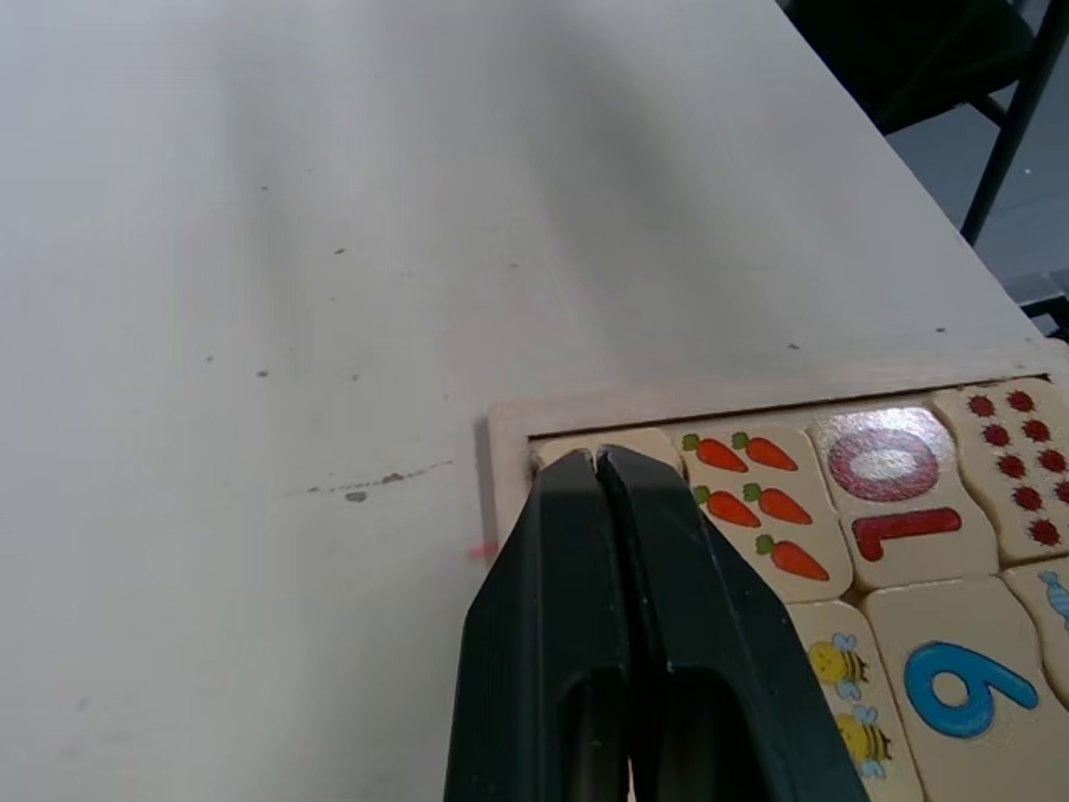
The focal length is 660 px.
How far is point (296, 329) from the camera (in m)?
0.154
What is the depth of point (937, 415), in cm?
13.6
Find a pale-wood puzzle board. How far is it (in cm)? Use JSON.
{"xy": [852, 483], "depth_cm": 12.8}
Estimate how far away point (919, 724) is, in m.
0.107
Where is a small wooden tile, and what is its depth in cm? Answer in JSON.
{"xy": [914, 527], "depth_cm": 12.4}
